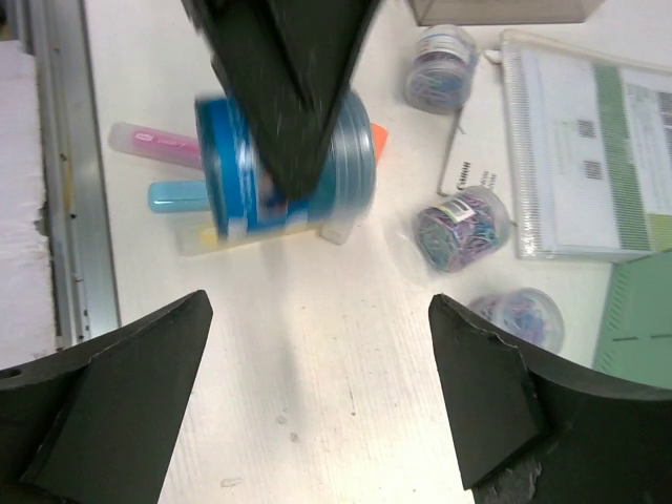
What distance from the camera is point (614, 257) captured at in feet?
1.292

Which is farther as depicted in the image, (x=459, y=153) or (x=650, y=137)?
(x=650, y=137)

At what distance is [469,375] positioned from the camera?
108mm

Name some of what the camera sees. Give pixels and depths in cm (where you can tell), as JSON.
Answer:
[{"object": "pink highlighter", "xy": [148, 142], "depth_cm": 32.5}, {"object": "blue highlighter", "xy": [172, 195], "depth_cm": 31.5}, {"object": "blue jar", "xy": [236, 172]}]

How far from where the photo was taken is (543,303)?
0.318 meters

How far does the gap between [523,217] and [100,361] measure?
377 millimetres

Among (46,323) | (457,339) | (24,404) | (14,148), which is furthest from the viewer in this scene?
(14,148)

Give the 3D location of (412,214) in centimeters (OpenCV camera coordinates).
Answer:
(6.8, -3.9, 37.1)

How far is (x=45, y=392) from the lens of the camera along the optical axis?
67 millimetres

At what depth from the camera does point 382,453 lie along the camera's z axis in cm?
31.1

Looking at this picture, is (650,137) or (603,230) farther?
(650,137)

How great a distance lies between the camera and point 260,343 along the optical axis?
0.315 meters

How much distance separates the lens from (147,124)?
0.344m

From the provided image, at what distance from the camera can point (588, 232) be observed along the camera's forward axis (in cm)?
38.8

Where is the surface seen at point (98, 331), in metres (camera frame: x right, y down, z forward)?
(-0.176, 0.054, 0.301)

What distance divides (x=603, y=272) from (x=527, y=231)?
3.68 inches

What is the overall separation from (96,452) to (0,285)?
27.9 centimetres

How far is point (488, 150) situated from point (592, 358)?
0.215m
